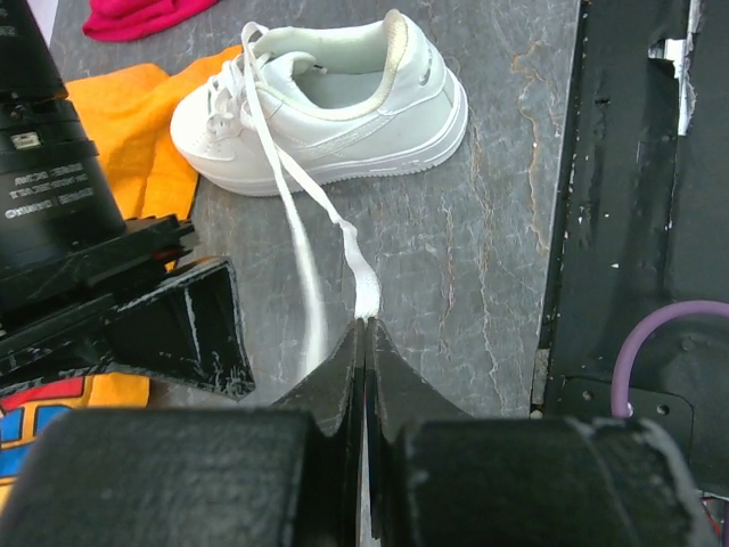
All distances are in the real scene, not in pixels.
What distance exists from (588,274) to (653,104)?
0.117 metres

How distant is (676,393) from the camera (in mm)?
258

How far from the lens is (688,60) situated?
0.914 feet

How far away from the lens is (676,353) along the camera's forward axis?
0.263 meters

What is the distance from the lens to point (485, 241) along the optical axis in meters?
0.326

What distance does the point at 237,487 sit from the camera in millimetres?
30

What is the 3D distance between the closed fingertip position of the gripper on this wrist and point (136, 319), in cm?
9.7

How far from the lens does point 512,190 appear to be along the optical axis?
321mm

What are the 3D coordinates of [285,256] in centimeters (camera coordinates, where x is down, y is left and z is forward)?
(-1.6, 7.8, 40.4)

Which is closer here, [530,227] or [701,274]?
[701,274]

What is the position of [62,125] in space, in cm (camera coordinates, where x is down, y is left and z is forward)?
(-5.6, 11.5, 16.4)

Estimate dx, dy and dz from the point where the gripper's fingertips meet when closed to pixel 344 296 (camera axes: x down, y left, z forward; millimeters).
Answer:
(-1, 20, 222)

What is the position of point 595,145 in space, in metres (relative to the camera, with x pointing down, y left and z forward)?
(-0.088, -0.151, 0.299)

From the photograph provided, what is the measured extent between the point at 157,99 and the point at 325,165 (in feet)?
0.656

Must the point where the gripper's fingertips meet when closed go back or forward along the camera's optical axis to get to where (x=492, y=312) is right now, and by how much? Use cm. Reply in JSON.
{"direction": "forward", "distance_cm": 16.8}

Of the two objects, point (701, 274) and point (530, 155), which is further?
point (530, 155)

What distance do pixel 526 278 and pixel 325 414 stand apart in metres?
0.262

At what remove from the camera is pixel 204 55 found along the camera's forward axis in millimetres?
484

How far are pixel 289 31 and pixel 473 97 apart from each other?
14.3cm

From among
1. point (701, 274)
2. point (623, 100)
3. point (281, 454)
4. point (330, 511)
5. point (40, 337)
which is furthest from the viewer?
point (623, 100)

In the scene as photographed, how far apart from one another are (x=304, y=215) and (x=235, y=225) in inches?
3.21

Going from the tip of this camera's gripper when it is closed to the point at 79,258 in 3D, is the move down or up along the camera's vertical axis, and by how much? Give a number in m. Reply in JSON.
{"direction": "up", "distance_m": 0.025}

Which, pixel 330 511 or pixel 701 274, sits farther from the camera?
pixel 701 274

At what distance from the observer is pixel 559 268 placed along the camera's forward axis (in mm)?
301

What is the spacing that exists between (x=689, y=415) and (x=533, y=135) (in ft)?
0.668

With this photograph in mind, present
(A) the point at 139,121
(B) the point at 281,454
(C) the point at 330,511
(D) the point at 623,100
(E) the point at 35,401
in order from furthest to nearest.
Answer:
(A) the point at 139,121, (E) the point at 35,401, (D) the point at 623,100, (C) the point at 330,511, (B) the point at 281,454

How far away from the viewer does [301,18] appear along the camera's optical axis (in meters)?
0.429
